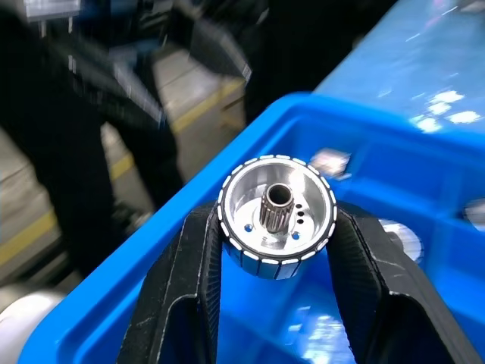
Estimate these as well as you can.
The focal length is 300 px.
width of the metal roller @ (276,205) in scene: 1.5 in
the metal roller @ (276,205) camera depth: 3.3 in
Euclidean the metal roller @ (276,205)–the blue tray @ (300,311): 3.7 in
